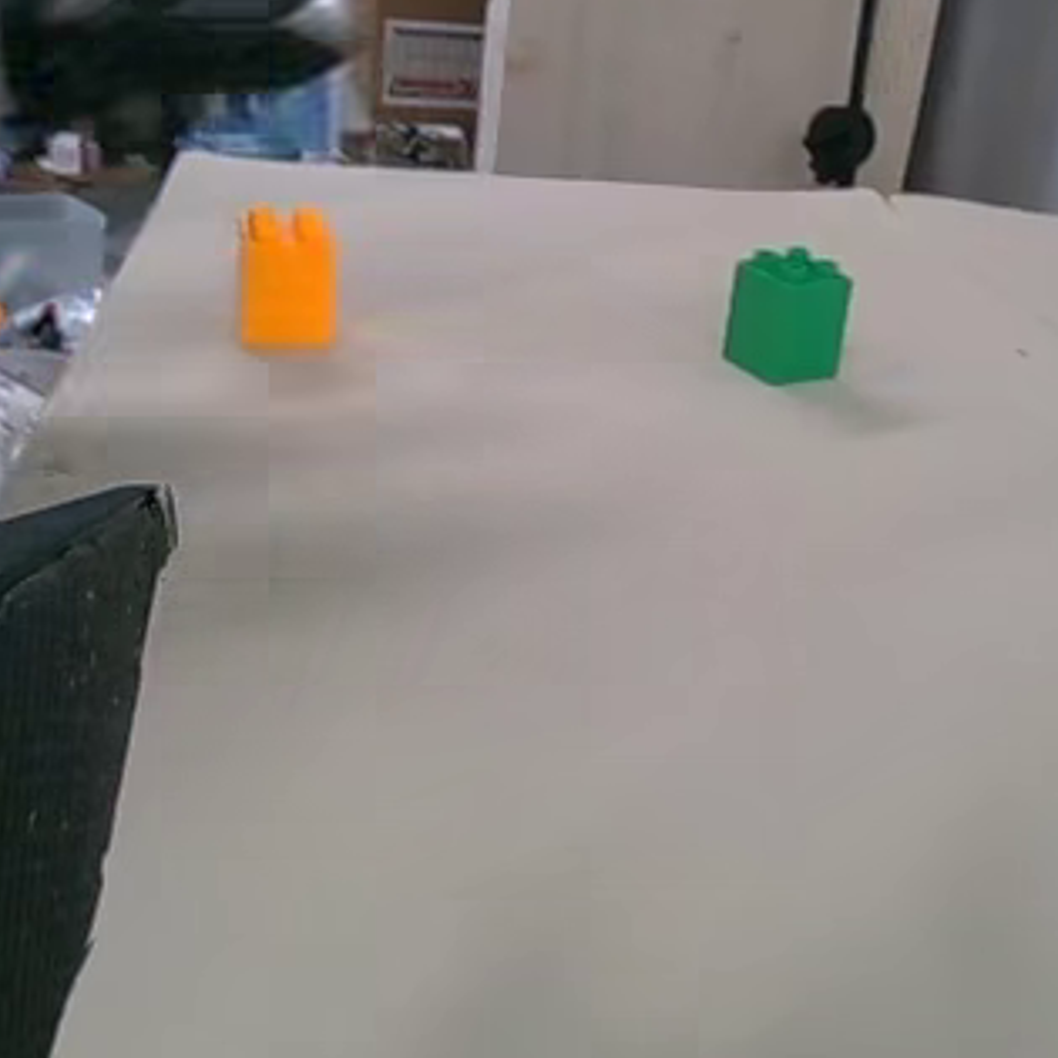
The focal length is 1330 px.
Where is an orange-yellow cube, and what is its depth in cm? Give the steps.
Position in the image: (290, 263)
Edge pixels: (287, 226), (287, 347)
Apparent span = 347 - 226 = 121 px
True span: about 4.3 cm
Depth = focal length * true span / apparent span = 1330 * 4.3 / 121 = 47.3 cm
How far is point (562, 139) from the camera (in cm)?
126.5
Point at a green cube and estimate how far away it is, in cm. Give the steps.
Position in the image: (780, 324)
Edge pixels: (777, 385), (798, 249)
Apparent span = sqrt((798 - 777)^2 + (385 - 249)^2) = 138 px
True span: about 5.2 cm
Depth = focal length * true span / apparent span = 1330 * 5.2 / 138 = 50.1 cm
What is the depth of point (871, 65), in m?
1.27
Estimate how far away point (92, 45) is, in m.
0.35
